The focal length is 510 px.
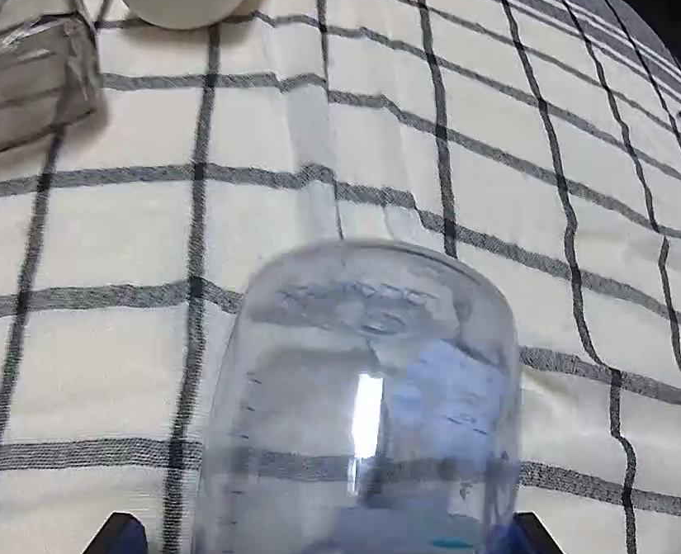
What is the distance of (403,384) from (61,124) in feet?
0.577

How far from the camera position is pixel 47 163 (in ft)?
0.575

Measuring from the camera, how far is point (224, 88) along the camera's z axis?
0.686ft

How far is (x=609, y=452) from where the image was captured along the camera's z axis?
6.47 inches

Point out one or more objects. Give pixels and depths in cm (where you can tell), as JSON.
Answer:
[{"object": "checked cloth", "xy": [79, 336], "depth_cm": 14.6}, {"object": "grey square glass", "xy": [14, 45]}, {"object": "clear plastic cup", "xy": [352, 532]}]

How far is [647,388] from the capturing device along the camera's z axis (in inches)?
7.14

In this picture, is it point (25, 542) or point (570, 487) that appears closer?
point (25, 542)

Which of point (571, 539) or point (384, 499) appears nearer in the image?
point (384, 499)

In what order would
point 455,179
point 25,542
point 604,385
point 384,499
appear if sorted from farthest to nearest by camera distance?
point 455,179 > point 604,385 > point 25,542 > point 384,499

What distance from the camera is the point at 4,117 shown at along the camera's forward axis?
15.8cm

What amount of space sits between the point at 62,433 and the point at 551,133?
0.254m

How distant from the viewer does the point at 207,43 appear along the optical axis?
22.3 cm

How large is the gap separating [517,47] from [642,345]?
190 millimetres

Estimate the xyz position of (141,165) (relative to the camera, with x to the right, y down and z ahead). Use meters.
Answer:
(-0.075, -0.045, 0.182)

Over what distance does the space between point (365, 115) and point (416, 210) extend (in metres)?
0.053

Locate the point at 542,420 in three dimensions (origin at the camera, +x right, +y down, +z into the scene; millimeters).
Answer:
(72, 48, 164)

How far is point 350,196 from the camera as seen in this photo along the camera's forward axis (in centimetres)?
19.2

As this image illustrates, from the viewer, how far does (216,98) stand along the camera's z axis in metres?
0.206
